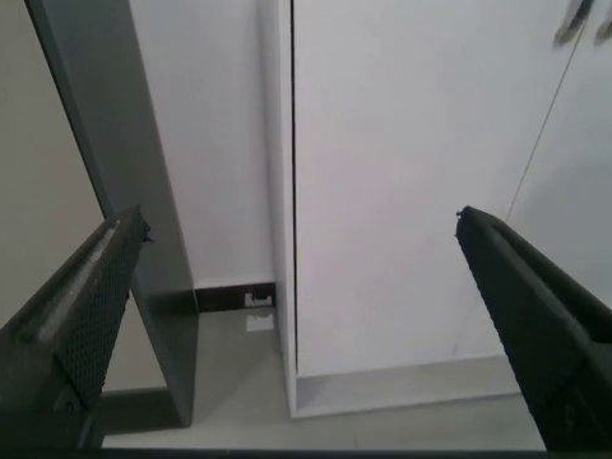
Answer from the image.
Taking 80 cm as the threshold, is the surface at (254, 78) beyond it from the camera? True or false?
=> false
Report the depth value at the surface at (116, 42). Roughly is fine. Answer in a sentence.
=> From the viewpoint of this photo, the surface at (116, 42) is 42 cm away.
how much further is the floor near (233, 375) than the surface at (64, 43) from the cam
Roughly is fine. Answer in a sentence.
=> Seen from the camera, the floor near (233, 375) lies further off than the surface at (64, 43) by about 43 cm.
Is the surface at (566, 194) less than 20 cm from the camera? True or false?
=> false
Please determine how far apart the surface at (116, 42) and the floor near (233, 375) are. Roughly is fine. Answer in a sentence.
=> The distance of the surface at (116, 42) from the floor near (233, 375) is about 55 cm.
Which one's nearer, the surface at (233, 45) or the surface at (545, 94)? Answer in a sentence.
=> In the depth comparison of the surface at (233, 45) and the surface at (545, 94), the closer one is the surface at (545, 94).
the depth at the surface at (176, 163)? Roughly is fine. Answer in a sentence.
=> By my estimate, the surface at (176, 163) is 63 cm from the camera.
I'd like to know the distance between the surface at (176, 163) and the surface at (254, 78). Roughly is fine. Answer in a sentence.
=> The straight-line distance between the surface at (176, 163) and the surface at (254, 78) is 18 cm.
